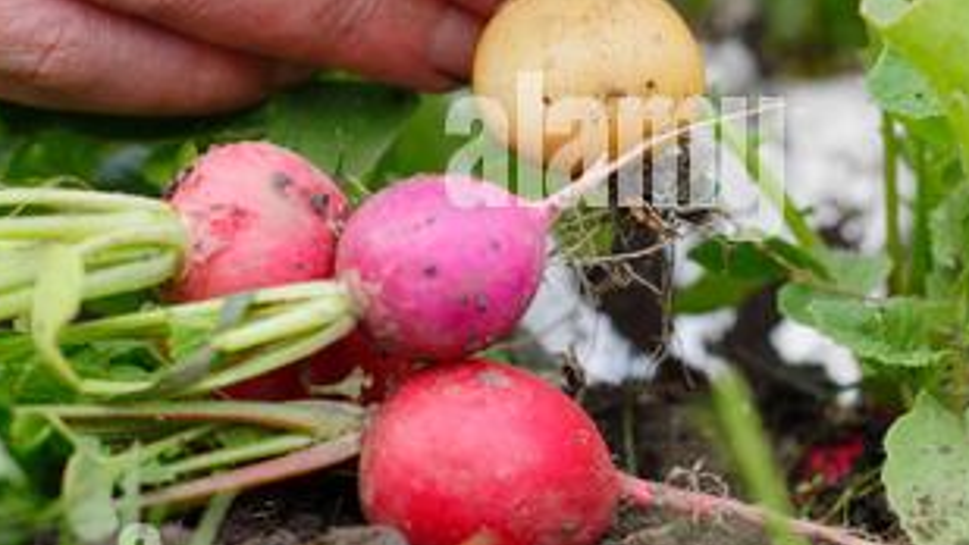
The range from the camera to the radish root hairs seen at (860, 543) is 427 millimeters.
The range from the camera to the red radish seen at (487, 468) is 416 millimeters.
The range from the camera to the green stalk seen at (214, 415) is 418 millimeters.
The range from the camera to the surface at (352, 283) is 422 millimeters.
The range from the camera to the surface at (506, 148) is 474 millimeters.
